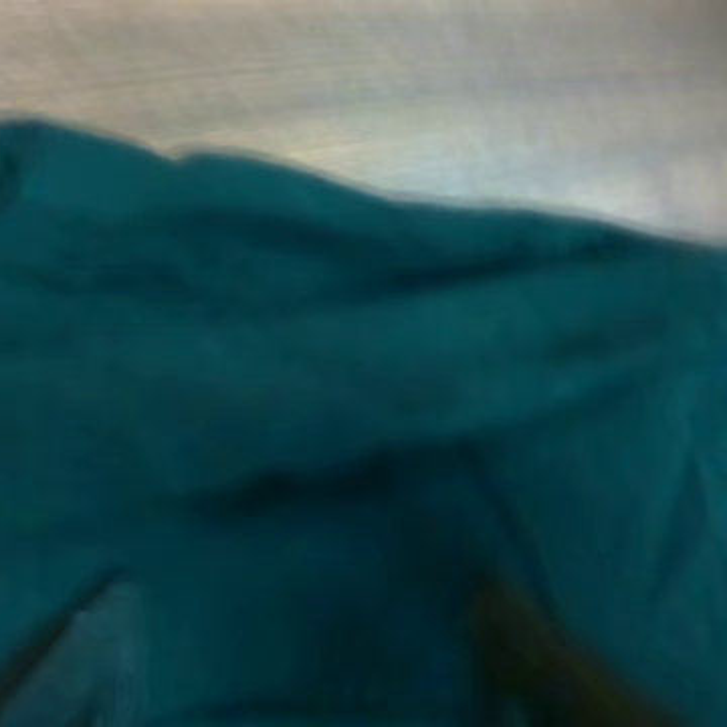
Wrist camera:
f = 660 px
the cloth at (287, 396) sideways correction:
Left 6 millimetres.
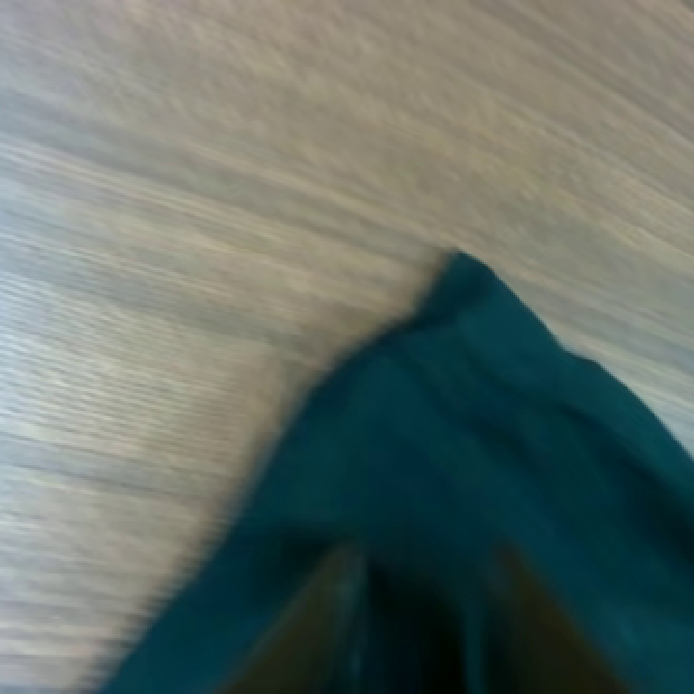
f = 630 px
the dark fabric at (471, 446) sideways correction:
Right 15 millimetres.
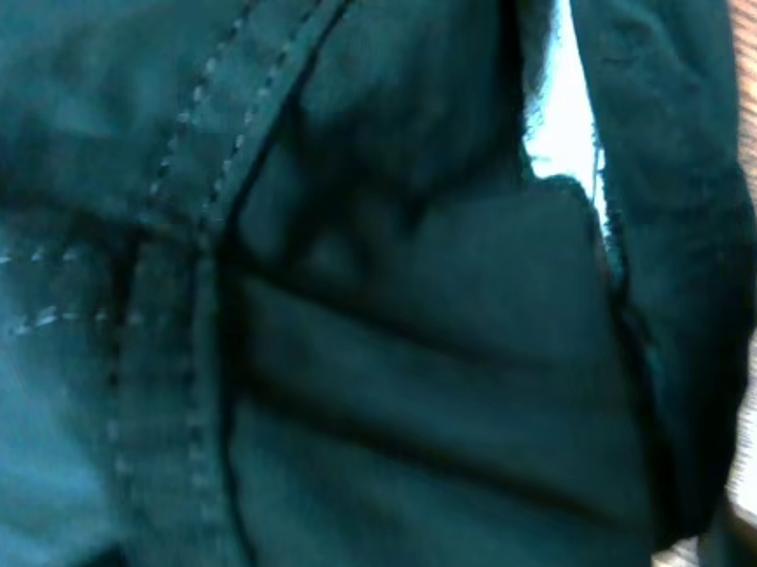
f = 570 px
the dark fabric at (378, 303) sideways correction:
Left 23 millimetres.
